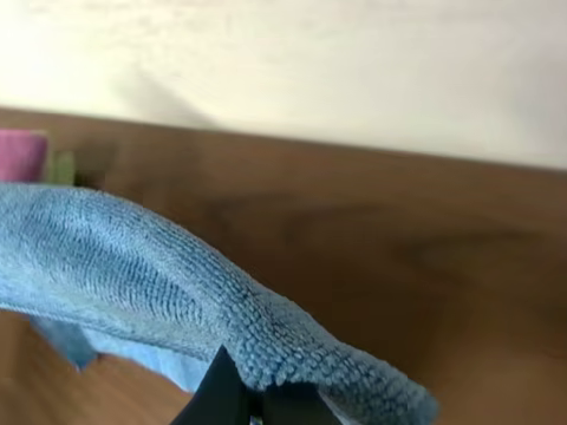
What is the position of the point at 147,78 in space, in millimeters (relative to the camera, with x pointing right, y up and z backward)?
(-172, 169, -468)

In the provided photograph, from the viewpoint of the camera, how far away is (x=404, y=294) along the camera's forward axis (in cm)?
31.4

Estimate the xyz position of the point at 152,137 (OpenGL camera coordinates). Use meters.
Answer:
(-0.175, 0.100, -0.499)

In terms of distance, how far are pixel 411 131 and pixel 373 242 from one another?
0.118 metres

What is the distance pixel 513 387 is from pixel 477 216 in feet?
0.435

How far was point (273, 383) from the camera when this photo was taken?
68 millimetres

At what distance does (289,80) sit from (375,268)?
205 millimetres

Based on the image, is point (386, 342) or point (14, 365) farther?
point (14, 365)

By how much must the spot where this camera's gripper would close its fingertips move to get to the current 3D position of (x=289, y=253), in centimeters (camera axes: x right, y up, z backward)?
(1.3, -0.3, -26.4)

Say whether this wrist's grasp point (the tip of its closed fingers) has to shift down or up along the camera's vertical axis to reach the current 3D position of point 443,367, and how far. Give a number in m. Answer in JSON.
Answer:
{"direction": "down", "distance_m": 0.076}

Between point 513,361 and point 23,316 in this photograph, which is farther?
point 23,316

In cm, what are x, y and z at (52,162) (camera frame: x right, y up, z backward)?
(-29.1, 6.3, -45.8)

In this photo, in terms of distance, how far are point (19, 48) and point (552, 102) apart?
63.9cm

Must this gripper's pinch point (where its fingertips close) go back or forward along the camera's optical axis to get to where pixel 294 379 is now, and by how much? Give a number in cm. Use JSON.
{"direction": "back", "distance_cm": 3.0}

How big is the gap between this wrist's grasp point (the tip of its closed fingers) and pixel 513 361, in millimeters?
252

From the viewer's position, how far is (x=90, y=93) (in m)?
0.540

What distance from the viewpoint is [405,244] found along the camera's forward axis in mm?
336

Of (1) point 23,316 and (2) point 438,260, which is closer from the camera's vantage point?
(2) point 438,260

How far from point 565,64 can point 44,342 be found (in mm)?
510

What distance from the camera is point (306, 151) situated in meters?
0.419

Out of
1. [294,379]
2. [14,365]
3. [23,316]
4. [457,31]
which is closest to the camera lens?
[294,379]

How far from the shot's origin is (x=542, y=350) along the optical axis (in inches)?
10.75

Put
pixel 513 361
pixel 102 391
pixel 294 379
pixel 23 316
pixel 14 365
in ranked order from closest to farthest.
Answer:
pixel 294 379, pixel 513 361, pixel 102 391, pixel 14 365, pixel 23 316

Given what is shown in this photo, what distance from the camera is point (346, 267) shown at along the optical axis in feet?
1.107

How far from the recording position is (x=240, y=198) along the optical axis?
40.7 centimetres

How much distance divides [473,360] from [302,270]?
0.143 m

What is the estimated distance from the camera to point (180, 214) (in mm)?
415
